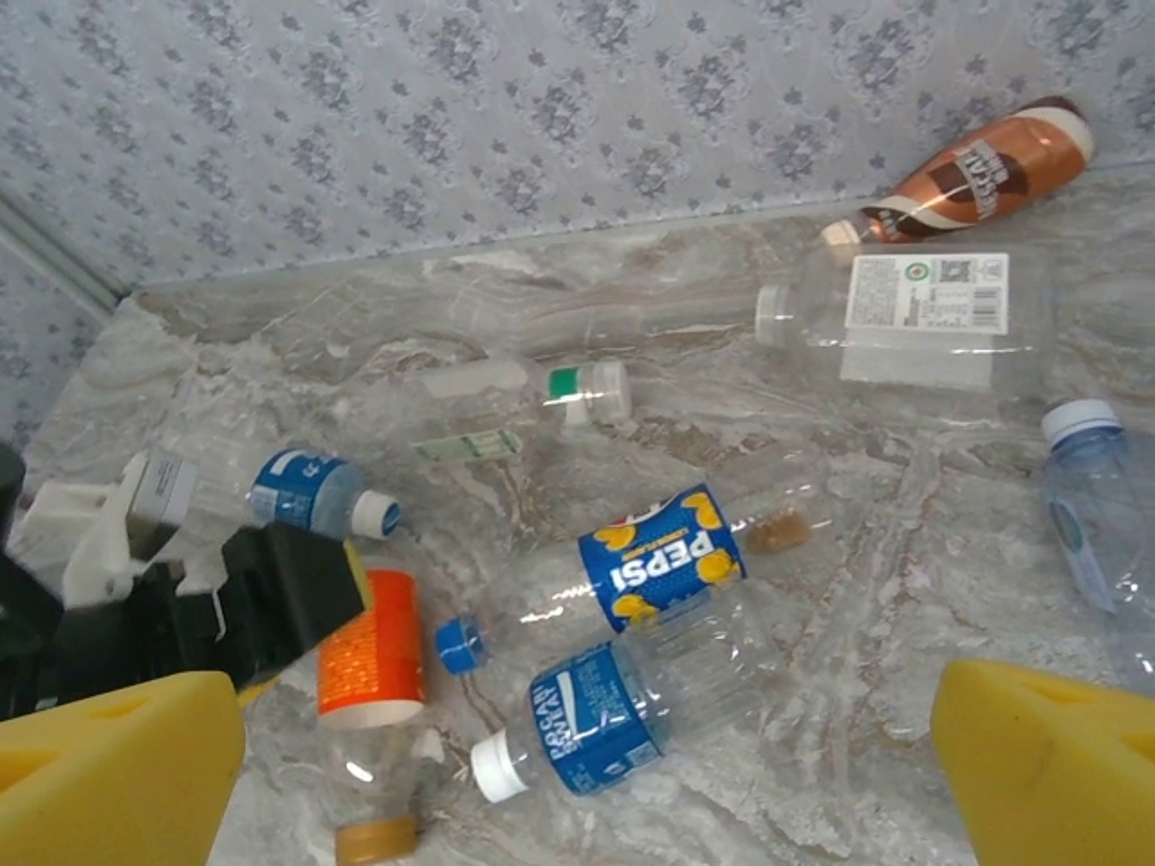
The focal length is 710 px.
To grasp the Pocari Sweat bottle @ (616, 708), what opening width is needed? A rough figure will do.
2 inches

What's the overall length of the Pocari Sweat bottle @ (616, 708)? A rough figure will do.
6 inches

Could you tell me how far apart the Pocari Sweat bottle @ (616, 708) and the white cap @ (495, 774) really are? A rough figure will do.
3 inches

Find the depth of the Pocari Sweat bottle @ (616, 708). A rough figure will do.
13 inches

